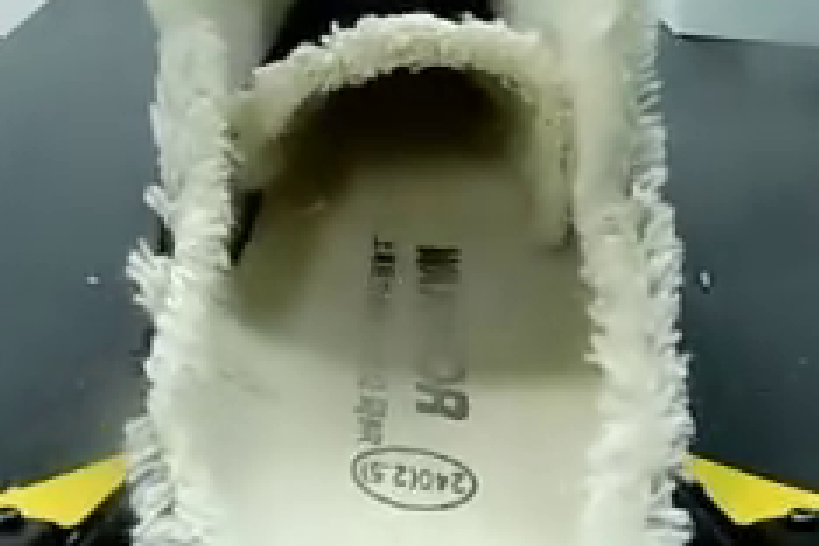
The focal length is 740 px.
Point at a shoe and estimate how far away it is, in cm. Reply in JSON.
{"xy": [407, 183], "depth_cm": 16.6}
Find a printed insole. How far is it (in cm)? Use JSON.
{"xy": [407, 390], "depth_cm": 11.5}
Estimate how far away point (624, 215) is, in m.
0.096
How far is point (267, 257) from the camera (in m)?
0.137
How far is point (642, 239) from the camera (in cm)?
9.5
